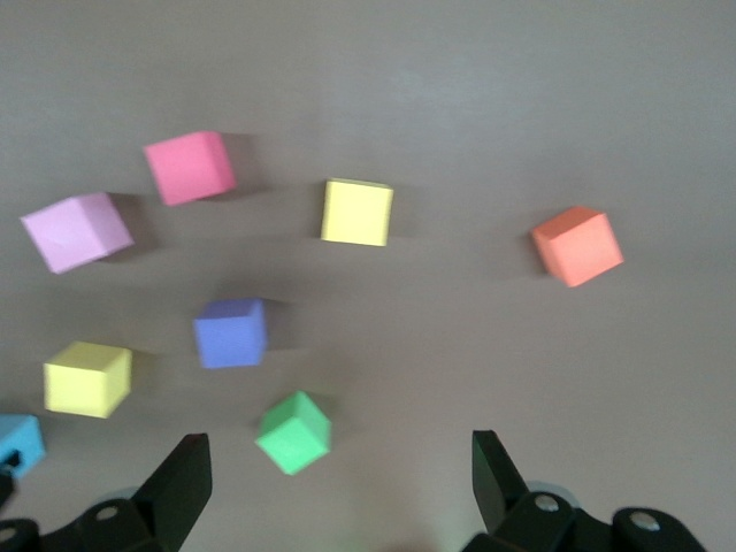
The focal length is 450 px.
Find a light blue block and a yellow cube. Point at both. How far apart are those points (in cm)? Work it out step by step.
Light blue block: pixel (18, 430), depth ≈ 53.9 cm
Yellow cube: pixel (87, 376), depth ≈ 49.1 cm
Offset in the image plane ≈ 13.8 cm
Depth offset = 53.9 - 49.1 = 4.8 cm
Straight-line distance = √(offset in the image plane² + depth offset²) = √(13.8² + 4.8²) = 14.6 cm
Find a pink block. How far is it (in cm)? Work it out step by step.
Position in the image: (190, 166)
Opposite edges: (154, 177), (226, 157)
Span in the image = √((226 - 154)² + (177 - 157)²) = 75 px
Actual span ≈ 7.4 cm
Distance from the camera = focal length × actual span / span in the image = 450 × 7.4 / 75 = 44.4 cm
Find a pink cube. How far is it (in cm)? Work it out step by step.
Position in the image: (77, 230)
Opposite edges: (64, 200), (89, 261)
Span in the image = √((89 - 64)² + (261 - 200)²) = 66 px
Actual span ≈ 6.3 cm
Distance from the camera = focal length × actual span / span in the image = 450 × 6.3 / 66 = 43.0 cm
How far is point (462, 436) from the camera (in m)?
0.609
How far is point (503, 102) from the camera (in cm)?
48.4
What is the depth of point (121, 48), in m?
0.451
